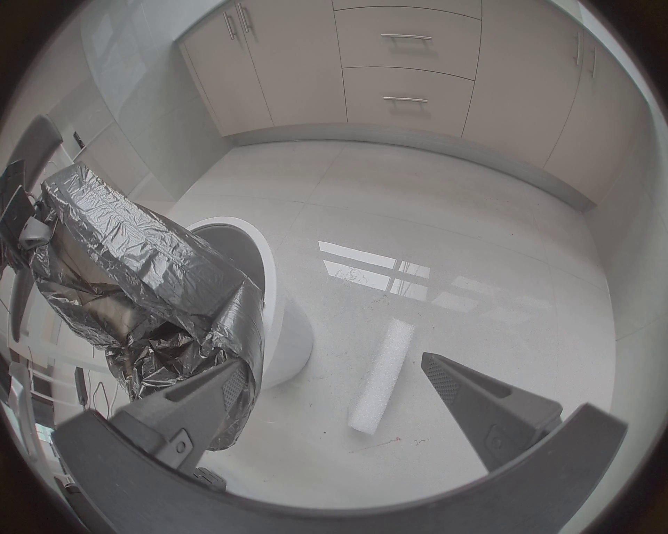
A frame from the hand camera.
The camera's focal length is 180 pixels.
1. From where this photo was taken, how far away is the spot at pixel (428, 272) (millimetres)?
The camera is 387 millimetres from the spot at pixel (428, 272).
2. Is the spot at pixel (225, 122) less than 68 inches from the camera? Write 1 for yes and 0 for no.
1
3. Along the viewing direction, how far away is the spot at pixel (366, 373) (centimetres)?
About 30.2 centimetres from the camera.
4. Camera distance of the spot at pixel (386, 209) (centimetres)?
It's roughly 49.8 centimetres from the lens.
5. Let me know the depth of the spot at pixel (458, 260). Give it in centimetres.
About 39.0 centimetres.
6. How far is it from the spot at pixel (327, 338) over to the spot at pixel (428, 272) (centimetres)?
About 26.9 centimetres apart.
